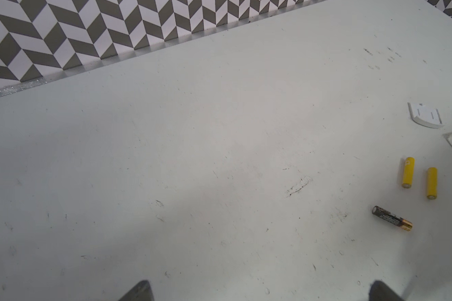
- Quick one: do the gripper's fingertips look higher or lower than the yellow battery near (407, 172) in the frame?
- lower
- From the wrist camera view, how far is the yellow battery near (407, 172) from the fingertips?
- 28.7 centimetres
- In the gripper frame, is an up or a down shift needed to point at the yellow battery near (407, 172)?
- down
